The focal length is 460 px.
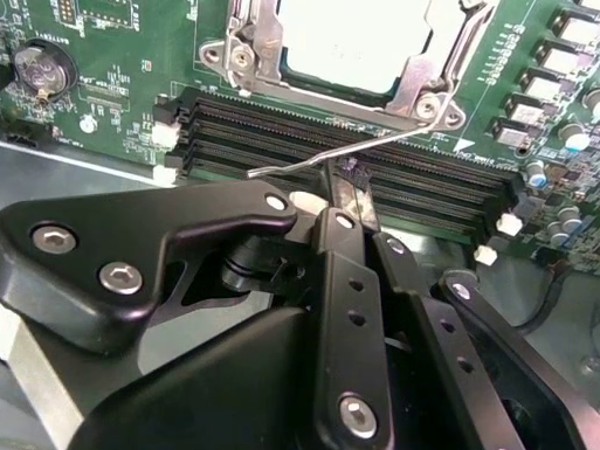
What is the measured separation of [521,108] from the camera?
6.34 inches

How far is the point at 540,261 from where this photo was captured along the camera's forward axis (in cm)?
22.4

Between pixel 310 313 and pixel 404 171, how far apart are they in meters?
0.121

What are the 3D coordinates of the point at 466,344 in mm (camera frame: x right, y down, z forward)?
(33, 24, 93)

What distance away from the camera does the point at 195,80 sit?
180 millimetres

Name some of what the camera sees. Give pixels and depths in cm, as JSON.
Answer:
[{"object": "coin battery", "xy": [41, 67], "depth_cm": 17.9}, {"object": "cpu cover", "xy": [429, 50], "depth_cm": 15.2}]

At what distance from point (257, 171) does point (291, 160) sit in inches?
0.61

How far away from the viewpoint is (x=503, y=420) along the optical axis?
76 millimetres

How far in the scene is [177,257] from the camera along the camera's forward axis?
0.094 metres

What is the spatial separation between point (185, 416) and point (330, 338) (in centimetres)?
2.7

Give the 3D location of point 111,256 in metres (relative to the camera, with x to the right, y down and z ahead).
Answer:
(-0.031, 0.005, 0.077)

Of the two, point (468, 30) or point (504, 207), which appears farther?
point (504, 207)

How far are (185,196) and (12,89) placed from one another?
0.146 m

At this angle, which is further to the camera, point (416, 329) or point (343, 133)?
point (343, 133)

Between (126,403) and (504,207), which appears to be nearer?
(126,403)

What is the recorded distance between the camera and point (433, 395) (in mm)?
82

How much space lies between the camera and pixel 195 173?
212 millimetres

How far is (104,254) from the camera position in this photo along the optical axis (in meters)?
0.077
